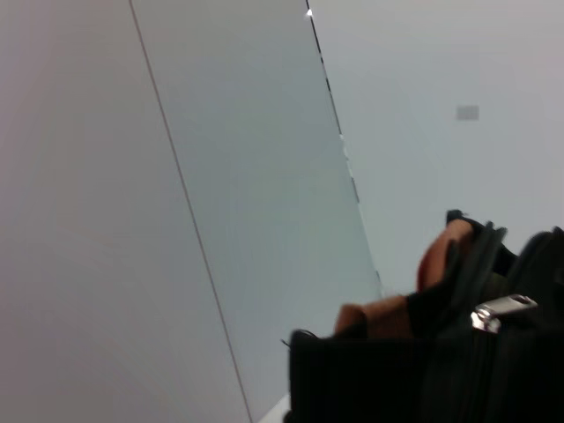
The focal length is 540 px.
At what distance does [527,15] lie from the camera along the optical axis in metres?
0.73

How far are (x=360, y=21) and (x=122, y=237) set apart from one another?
21.23 inches

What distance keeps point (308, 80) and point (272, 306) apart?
368 mm

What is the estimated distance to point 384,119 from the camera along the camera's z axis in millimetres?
853

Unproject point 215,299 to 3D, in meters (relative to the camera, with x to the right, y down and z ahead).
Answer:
(-0.065, 0.091, 0.575)

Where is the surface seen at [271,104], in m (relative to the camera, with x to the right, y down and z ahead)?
(-0.006, -0.150, 0.733)

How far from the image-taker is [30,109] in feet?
1.40

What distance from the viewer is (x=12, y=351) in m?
0.39

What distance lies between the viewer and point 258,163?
2.248 ft

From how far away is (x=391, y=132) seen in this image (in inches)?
33.61

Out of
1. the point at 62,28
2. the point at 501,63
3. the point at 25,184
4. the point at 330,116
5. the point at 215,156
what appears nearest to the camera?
the point at 25,184

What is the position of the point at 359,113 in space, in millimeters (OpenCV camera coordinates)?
(134, -163, 870)

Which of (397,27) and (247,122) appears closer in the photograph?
(247,122)

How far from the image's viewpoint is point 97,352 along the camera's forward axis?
44.3 centimetres

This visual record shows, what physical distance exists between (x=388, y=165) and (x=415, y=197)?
0.07 meters

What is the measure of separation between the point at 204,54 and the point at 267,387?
0.40 meters

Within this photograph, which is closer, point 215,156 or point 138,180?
point 138,180

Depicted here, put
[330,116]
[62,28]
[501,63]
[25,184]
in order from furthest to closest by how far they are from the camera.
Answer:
[330,116] > [501,63] > [62,28] > [25,184]

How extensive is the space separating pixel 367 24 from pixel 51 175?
56.8 cm

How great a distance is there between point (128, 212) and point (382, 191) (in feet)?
1.66

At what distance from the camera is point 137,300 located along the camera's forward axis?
0.49 meters

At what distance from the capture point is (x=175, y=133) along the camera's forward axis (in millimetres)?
565

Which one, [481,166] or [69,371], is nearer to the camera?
[69,371]
